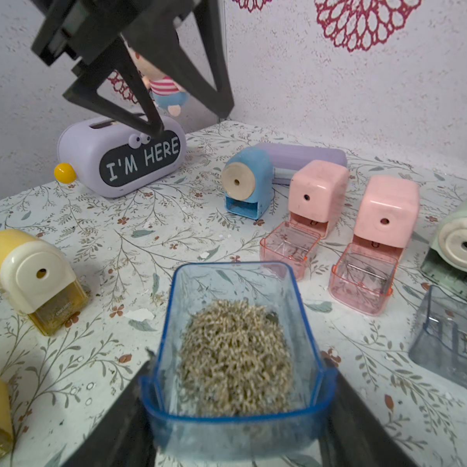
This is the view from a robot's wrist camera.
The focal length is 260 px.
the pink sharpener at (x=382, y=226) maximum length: 147 mm
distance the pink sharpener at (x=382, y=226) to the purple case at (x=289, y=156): 216 mm
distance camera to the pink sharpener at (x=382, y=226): 275 mm
